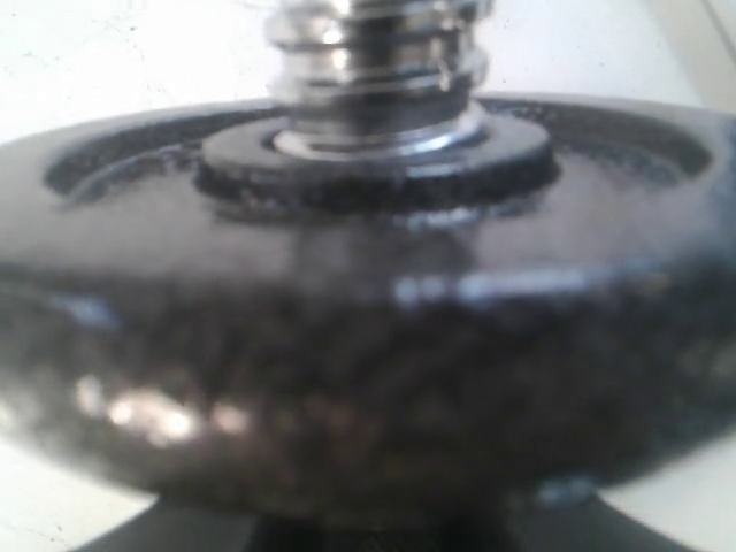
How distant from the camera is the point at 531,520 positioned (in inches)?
2.55

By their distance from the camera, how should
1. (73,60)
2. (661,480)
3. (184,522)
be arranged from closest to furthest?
1. (184,522)
2. (73,60)
3. (661,480)

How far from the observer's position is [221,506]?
67 mm

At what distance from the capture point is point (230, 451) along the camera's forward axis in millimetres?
59

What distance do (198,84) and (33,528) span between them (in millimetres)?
134

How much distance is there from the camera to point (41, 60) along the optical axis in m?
0.157

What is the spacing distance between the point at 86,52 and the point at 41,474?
4.69 inches

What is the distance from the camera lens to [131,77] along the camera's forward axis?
0.161 meters

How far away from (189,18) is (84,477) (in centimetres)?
13.4

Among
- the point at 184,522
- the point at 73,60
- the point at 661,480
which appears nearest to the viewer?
the point at 184,522

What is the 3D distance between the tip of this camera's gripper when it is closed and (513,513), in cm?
5.6

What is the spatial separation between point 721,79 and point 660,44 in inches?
0.95

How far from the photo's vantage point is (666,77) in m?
0.177

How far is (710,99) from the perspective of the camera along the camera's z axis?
180 millimetres

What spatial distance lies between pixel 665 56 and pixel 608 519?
158 millimetres

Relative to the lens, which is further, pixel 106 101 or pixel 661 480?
pixel 661 480

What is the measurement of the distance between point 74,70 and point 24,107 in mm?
17

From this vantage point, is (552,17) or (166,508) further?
(552,17)

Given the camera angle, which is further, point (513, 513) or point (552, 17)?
point (552, 17)

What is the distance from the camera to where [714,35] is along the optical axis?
0.588 feet

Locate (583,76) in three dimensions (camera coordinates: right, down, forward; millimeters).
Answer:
(66, -53, 172)

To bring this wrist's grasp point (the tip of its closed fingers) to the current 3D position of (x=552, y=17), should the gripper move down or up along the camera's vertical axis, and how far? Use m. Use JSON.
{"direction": "up", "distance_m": 0.101}

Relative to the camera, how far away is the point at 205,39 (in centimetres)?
16.3

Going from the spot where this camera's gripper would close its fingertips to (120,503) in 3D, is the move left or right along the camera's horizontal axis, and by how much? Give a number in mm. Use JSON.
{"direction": "left", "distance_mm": 72}

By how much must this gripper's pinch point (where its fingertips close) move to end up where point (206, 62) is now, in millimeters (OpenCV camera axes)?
(-47, -86, 44)

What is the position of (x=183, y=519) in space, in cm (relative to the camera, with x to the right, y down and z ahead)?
(-2.1, 3.1, 6.5)

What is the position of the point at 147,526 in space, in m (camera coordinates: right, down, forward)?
(-0.024, 0.031, 0.064)
